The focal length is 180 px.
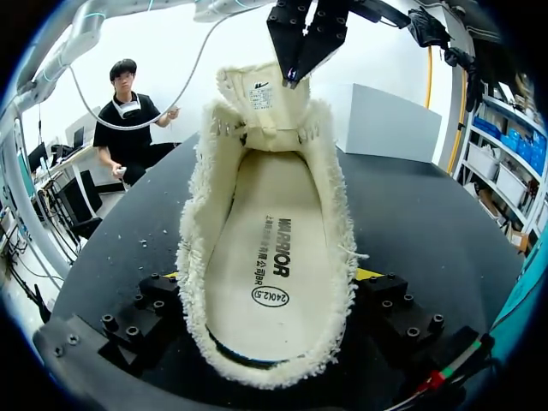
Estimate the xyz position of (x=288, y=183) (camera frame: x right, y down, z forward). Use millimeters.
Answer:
(11, -17, 154)

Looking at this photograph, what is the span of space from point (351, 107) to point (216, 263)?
12.99 inches

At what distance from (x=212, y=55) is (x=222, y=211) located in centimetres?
157.7

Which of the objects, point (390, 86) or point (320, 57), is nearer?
point (320, 57)

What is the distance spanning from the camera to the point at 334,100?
0.340m

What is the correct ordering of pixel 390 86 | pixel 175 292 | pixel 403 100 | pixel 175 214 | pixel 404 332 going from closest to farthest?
pixel 404 332, pixel 175 292, pixel 175 214, pixel 403 100, pixel 390 86

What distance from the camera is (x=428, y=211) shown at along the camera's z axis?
0.179 m

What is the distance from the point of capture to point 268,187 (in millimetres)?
151

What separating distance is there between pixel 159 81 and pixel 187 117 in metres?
0.474

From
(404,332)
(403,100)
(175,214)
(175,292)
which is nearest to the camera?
(404,332)

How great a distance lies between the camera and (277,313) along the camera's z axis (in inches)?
2.77

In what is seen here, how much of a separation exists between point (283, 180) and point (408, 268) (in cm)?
13.6

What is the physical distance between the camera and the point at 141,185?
223 mm

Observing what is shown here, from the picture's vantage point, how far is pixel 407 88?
1043 mm

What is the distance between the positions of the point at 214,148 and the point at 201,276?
0.065 meters

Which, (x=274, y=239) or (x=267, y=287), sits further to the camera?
(x=274, y=239)

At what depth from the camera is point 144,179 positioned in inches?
9.40

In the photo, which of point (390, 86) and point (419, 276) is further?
point (390, 86)

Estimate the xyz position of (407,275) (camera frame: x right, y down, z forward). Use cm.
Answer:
(10.7, 5.8, 10.9)

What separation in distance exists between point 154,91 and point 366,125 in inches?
68.21

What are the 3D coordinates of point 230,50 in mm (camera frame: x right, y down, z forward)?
(-346, -1194, 1007)

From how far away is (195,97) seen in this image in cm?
123.3

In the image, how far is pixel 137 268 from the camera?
10.9 centimetres
